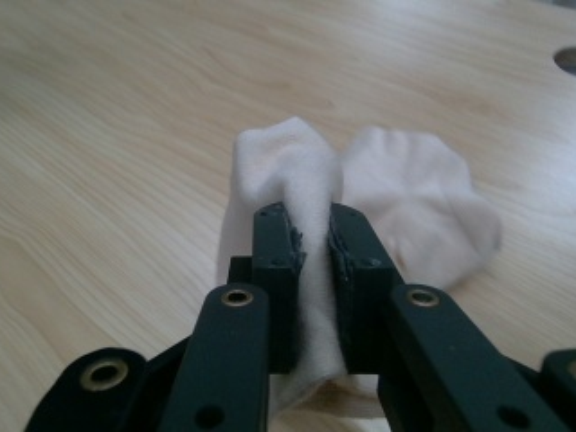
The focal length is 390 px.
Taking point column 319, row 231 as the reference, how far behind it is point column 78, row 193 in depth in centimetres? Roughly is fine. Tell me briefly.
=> It's 15 cm deeper.
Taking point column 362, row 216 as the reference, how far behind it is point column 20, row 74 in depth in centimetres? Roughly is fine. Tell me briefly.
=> It's 23 cm deeper.
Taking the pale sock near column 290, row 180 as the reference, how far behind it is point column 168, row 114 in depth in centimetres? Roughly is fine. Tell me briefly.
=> It's 17 cm deeper.
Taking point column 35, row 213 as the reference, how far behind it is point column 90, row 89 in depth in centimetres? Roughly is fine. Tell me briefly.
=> It's 8 cm deeper.
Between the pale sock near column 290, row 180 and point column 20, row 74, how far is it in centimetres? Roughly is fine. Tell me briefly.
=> About 34 cm, straight-line.
